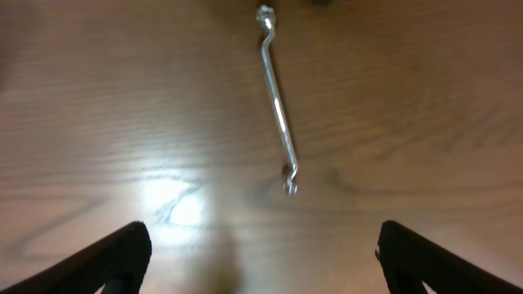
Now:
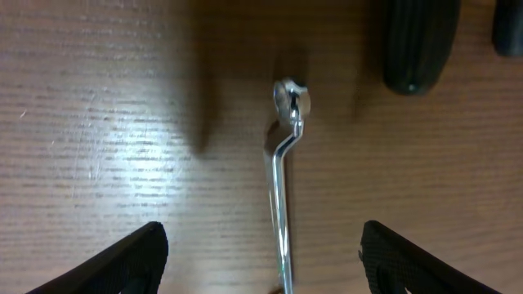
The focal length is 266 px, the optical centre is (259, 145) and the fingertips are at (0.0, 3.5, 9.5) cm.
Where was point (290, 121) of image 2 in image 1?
[266, 27]
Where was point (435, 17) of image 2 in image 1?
out of view
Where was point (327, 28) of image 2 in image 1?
out of view
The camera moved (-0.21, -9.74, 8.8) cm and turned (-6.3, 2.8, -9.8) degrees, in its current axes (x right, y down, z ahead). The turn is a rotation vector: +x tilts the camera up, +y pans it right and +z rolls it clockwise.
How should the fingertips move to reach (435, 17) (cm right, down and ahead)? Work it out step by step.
In image 1: out of view, so can't triangulate
Estimated depth ~ 8.8 cm
Right of the camera = (x - centre x) * depth / focal length = (435 - 259) * 8.8 / 266 = 5.8 cm
Down from the camera = (y - centre y) * depth / focal length = (17 - 145) * 8.8 / 266 = -4.2 cm
Offset = (right, down, depth) - fingertips = (5.8, -4.2, 8.8) - (0.0, 3.5, 9.5) = (5.8, -7.7, -0.7) cm
Between the fingers? no
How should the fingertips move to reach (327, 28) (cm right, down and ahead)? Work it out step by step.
In image 1: out of view, so can't triangulate
Estimated depth ~ 10.3 cm
Right of the camera = (x - centre x) * depth / focal length = (327 - 259) * 10.3 / 266 = 2.6 cm
Down from the camera = (y - centre y) * depth / focal length = (28 - 145) * 10.3 / 266 = -4.5 cm
Offset = (right, down, depth) - fingertips = (2.6, -4.5, 10.3) - (0.0, 3.5, 9.5) = (2.6, -8.0, 0.8) cm
Between the fingers? no
